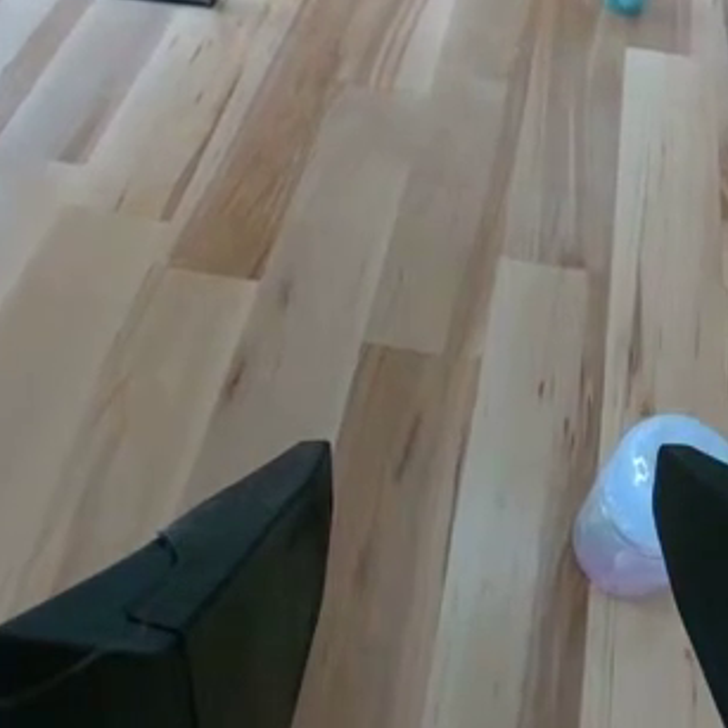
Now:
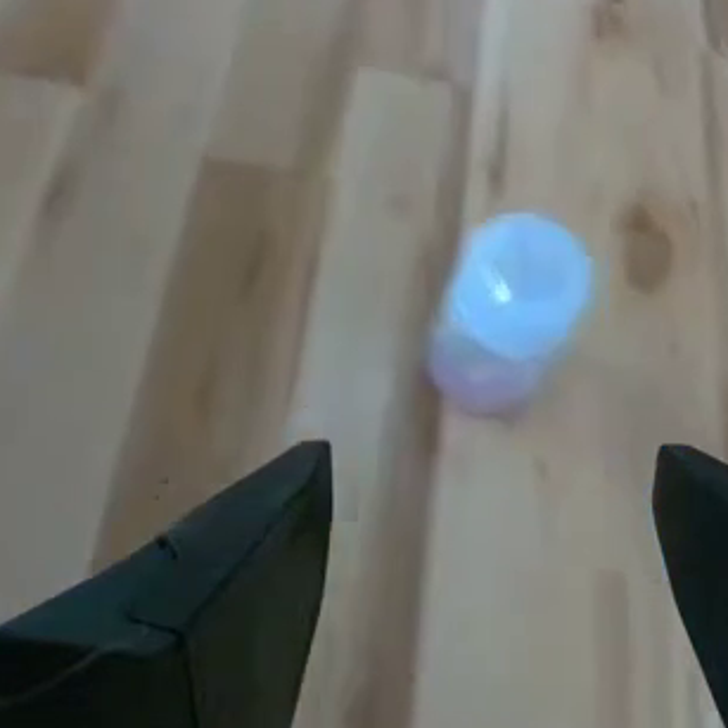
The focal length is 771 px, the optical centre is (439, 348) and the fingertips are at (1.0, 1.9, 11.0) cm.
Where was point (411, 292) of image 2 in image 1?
[556, 474]
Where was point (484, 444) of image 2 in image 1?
[629, 630]
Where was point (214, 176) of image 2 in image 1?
[372, 361]
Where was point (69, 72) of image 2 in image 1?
[248, 268]
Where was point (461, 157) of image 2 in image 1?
[600, 341]
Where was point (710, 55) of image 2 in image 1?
out of view
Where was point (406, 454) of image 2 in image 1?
[555, 638]
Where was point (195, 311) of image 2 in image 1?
[355, 490]
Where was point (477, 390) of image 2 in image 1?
[621, 573]
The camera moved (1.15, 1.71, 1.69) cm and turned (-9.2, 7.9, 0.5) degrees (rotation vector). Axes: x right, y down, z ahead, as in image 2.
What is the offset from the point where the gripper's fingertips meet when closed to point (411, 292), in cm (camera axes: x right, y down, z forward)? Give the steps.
Match in image 1: (556, 474)
Lens distortion: small
With the camera's turn undone = (556, 474) rotated by (9.2, -7.9, -0.5) degrees = (448, 348)
Parallax in y = 348 - 292 = 56 px
Pixels from centre = 348 - 348 = 0 px
Depth = (focal length × move down - pixels from centre × move ahead) / parallax = (771 × 1.71 - 0 × 1.69) / 56 = (1318.41 - 0) / 56 = 1318.41 / 56 = 23.5 cm
Right of the camera = (x - centre x) × depth / focal length = (411 - 439) × 23.5 / 771 = -0.9 cm
Down from the camera = (y - centre y) × depth / focal length = (292 - 348) × 23.5 / 771 = -1.7 cm
From the fingertips = (right, down, depth) - fingertips = (-0.9, -1.7, 23.5) - (1.0, 1.9, 11.0) = (-1.9, -3.6, 12.5) cm
Between the fingers? no
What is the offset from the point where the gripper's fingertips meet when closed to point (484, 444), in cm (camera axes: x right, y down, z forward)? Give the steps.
Match in image 1: (629, 630)
Lens distortion: small
With the camera's turn undone = (629, 630) rotated by (9.2, -7.9, -0.5) degrees = (515, 490)
Parallax in y = 490 - 444 = 46 px
Pixels from centre = 490 - 348 = 142 px
Depth = (focal length × move down - pixels from centre × move ahead) / parallax = (771 × 1.71 - 142 × 1.69) / 46 = (1318.41 - 239.98) / 46 = 1078.43 / 46 = 23.4 cm
Right of the camera = (x - centre x) × depth / focal length = (484 - 439) × 23.4 / 771 = 1.4 cm
Down from the camera = (y - centre y) × depth / focal length = (444 - 348) × 23.4 / 771 = 2.9 cm
From the fingertips = (right, down, depth) - fingertips = (1.4, 2.9, 23.4) - (1.0, 1.9, 11.0) = (0.4, 1.0, 12.4) cm
Between the fingers? no
